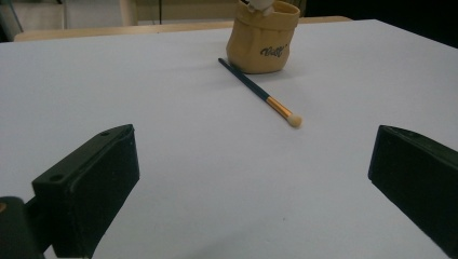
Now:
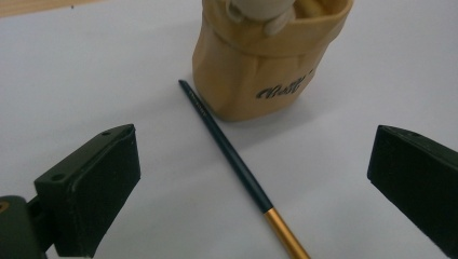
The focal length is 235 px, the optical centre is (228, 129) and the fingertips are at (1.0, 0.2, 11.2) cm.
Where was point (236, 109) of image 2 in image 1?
[250, 61]
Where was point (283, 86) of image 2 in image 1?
[273, 49]
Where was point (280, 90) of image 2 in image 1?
[271, 51]
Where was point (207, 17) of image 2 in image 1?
[238, 17]
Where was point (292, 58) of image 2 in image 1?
[275, 31]
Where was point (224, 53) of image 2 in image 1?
[245, 30]
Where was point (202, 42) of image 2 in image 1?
[233, 32]
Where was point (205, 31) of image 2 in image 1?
[235, 25]
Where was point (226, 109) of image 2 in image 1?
[245, 62]
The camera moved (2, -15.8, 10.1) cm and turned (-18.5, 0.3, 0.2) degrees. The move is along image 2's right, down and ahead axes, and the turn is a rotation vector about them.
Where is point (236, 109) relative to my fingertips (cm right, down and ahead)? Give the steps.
In image 1: (250, 61)
Lens distortion: small
Without the rotation = (250, 61) rotated by (18.5, -0.3, -0.2) degrees = (252, -33)
Parallax in y = -33 − 109 = -142 px
Pixels from centre = -33 − 129 = -162 px
Depth = (focal length × move down − pixels from centre × move ahead) ÷ parallax = (235 × (-15.8) − (-162) × 10.1) ÷ (-142) = (-3713 − (-1636.2)) ÷ (-142) = -2076.8 ÷ (-142) = 14.6 cm
Right of the camera = (x − centre x) × depth ÷ focal length = (236 − 228) × 14.6 ÷ 235 = 0.5 cm
Down from the camera = (y − centre y) × depth ÷ focal length = (109 − 129) × 14.6 ÷ 235 = -1.2 cm
From the fingertips = (right, down, depth) − fingertips = (0.5, -1.2, 14.6) − (1.0, 0.2, 11.2) = (-0.5, -1.4, 3.4) cm
Is that point where the fingertips would close? no
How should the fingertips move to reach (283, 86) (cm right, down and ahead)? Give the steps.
In image 1: (273, 49)
Lens distortion: small
Without the rotation = (273, 49) rotated by (18.5, -0.3, -0.2) degrees = (280, -50)
Parallax in y = -50 − 86 = -136 px
Pixels from centre = -50 − 129 = -179 px
Depth = (focal length × move down − pixels from centre × move ahead) ÷ parallax = (235 × (-15.8) − (-179) × 10.1) ÷ (-136) = (-3713 − (-1807.9)) ÷ (-136) = -1905.1 ÷ (-136) = 14.0 cm
Right of the camera = (x − centre x) × depth ÷ focal length = (283 − 228) × 14.0 ÷ 235 = 3.3 cm
Down from the camera = (y − centre y) × depth ÷ focal length = (86 − 129) × 14.0 ÷ 235 = -2.6 cm
From the fingertips = (right, down, depth) − fingertips = (3.3, -2.6, 14.0) − (1.0, 0.2, 11.2) = (2.3, -2.8, 2.8) cm
Is that point where the fingertips would close? no
